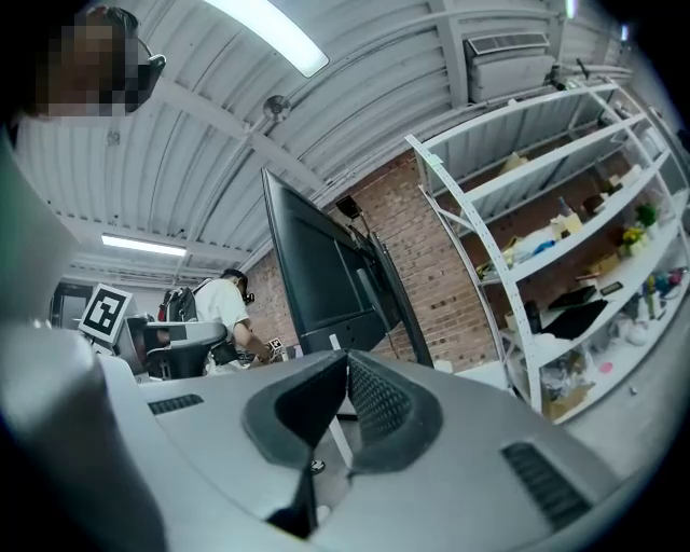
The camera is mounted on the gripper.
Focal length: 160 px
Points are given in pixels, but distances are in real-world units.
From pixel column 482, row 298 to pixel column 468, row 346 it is 40.8 centimeters.
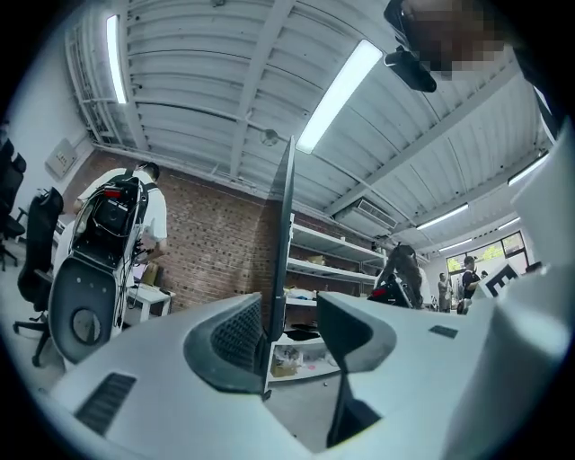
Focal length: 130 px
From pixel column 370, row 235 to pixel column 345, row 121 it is 262.5 centimeters.
